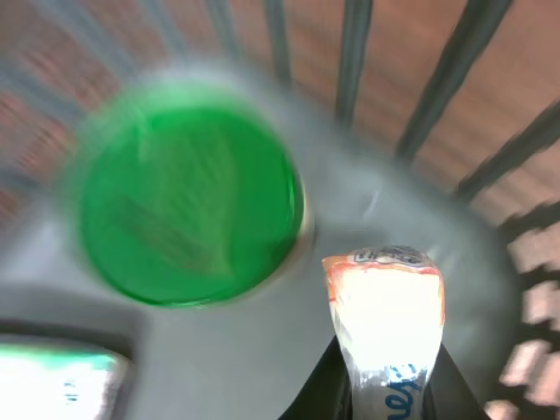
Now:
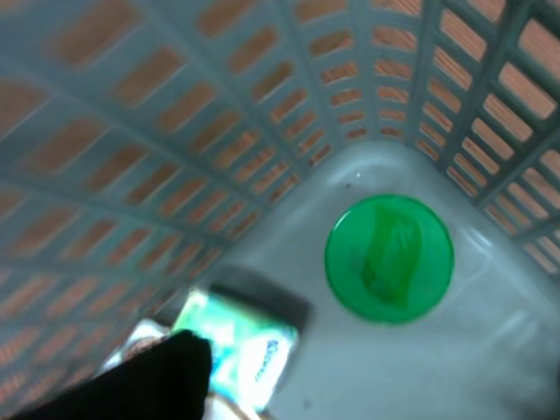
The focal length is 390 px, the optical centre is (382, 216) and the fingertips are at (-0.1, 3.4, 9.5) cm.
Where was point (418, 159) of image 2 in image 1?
[249, 71]
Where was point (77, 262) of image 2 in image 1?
out of view
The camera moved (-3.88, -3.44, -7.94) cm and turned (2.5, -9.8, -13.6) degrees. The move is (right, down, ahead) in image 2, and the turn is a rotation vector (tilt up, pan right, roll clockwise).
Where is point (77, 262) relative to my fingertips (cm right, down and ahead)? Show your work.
In image 1: out of view, so can't triangulate
Estimated depth ≈ 17.5 cm
Right of the camera ≈ -13.9 cm
Down from the camera ≈ 2.1 cm
Offset = (right, down, depth) - fingertips = (-13.9, 2.1, 17.5) - (-0.1, 3.4, 9.5) = (-13.8, -1.3, 8.0) cm
Is that point where the fingertips would close? no
